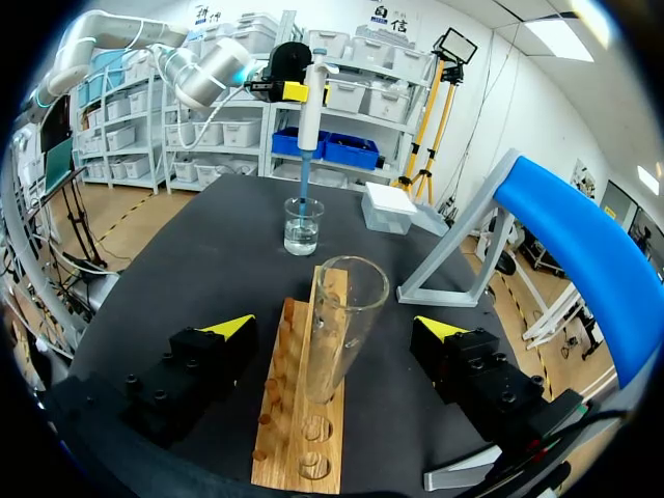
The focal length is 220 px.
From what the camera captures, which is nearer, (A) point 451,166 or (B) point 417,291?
(B) point 417,291

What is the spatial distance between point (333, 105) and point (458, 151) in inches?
60.32

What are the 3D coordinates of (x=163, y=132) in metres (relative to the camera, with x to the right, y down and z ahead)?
(-1.693, -1.074, 1.431)

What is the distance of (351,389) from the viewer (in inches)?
8.06

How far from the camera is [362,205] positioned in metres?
0.556

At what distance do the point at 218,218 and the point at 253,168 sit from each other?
1612mm

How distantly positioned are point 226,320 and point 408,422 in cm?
25.5

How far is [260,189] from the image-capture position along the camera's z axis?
22.04 inches

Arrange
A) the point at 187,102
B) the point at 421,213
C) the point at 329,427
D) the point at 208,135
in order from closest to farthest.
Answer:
the point at 329,427, the point at 187,102, the point at 421,213, the point at 208,135

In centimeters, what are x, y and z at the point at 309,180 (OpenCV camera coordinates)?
(-24.7, -57.1, 195.0)

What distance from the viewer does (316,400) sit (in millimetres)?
122

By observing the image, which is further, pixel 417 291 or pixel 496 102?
pixel 496 102

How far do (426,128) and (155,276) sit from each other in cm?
236.2

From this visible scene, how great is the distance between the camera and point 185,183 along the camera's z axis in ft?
6.040

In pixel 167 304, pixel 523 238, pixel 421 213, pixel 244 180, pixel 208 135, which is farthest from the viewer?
pixel 523 238

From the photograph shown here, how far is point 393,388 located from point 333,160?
1622mm

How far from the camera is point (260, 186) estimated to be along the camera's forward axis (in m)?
0.573

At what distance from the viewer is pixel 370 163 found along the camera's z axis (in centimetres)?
161.3

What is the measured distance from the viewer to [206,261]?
0.316 m

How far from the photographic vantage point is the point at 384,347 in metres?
0.258

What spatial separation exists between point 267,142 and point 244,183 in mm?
1235

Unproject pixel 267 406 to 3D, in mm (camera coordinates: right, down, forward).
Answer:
(-67, 158, 159)

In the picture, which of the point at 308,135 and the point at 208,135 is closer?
the point at 308,135
